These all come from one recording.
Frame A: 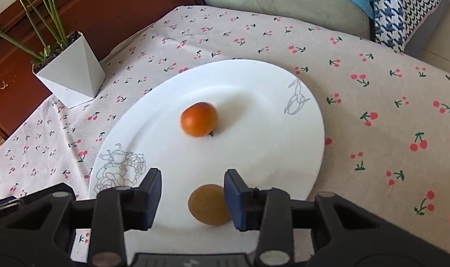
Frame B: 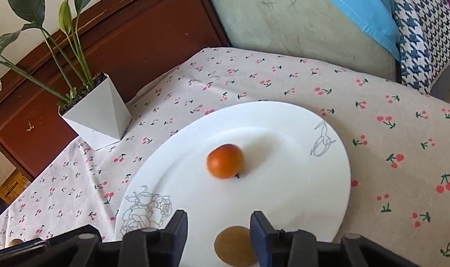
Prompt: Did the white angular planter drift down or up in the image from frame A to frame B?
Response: down

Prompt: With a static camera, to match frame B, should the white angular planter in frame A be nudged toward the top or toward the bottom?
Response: toward the bottom

